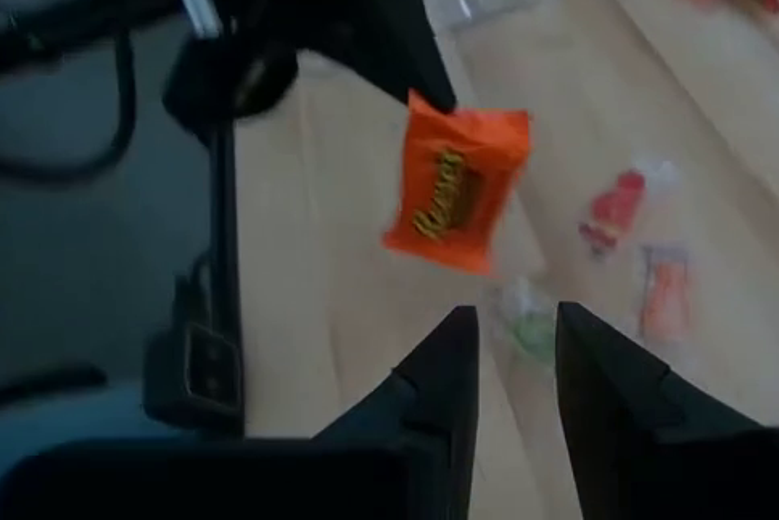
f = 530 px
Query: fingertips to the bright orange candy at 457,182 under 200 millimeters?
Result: yep
